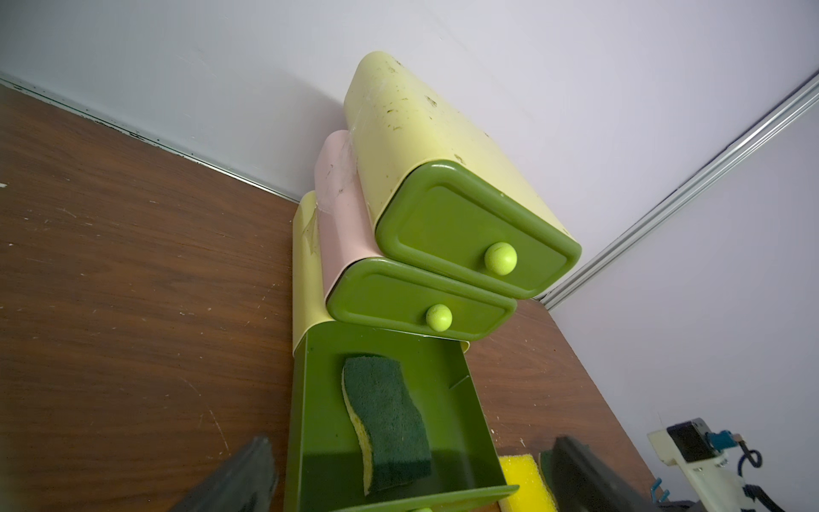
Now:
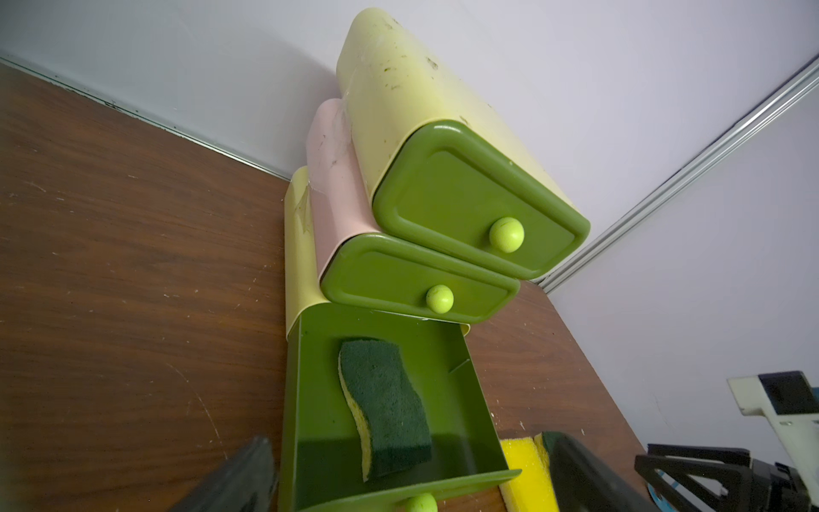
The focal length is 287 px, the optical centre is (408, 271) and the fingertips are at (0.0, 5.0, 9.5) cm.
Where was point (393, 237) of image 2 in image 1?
[394, 261]
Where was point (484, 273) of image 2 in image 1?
[481, 293]
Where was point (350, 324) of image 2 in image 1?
[353, 341]
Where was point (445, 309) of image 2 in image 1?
[444, 327]
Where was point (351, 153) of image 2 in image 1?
[356, 183]
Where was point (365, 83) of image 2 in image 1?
[370, 122]
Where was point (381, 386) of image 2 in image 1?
[382, 401]
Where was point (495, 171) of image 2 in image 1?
[488, 202]
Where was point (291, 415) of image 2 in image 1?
[297, 429]
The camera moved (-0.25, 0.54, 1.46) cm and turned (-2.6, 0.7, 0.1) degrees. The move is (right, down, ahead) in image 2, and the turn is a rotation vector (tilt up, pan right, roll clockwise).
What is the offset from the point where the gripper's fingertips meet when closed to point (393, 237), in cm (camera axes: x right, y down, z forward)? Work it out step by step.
Same point in image 1: (394, 261)
Lens distortion: small, but non-square pixels can throw off triangulation
Depth by eye ≈ 19.5 cm
Right of the camera = (x - centre x) * depth / focal length = (393 - 408) * 19.5 / 287 = -1.0 cm
Down from the camera = (y - centre y) * depth / focal length = (237 - 271) * 19.5 / 287 = -2.3 cm
From the fingertips = (right, down, depth) - fingertips = (-1.0, -2.3, 19.5) - (0.0, 5.0, 9.5) = (-1.0, -7.3, 10.0) cm
Between the fingers? no
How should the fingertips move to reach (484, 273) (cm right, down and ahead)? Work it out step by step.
Same point in image 1: (481, 293)
Lens distortion: small
Without the rotation = (481, 293) rotated by (2.6, -0.7, -0.1) degrees = (477, 280)
Shift in x = 477 - 484 = -7 px, too small to triangulate
Depth by eye ≈ 25.4 cm
Right of the camera = (x - centre x) * depth / focal length = (484 - 408) * 25.4 / 287 = 6.7 cm
Down from the camera = (y - centre y) * depth / focal length = (273 - 271) * 25.4 / 287 = 0.2 cm
From the fingertips = (right, down, depth) - fingertips = (6.7, 0.2, 25.4) - (0.0, 5.0, 9.5) = (6.7, -4.8, 15.9) cm
Between the fingers? no
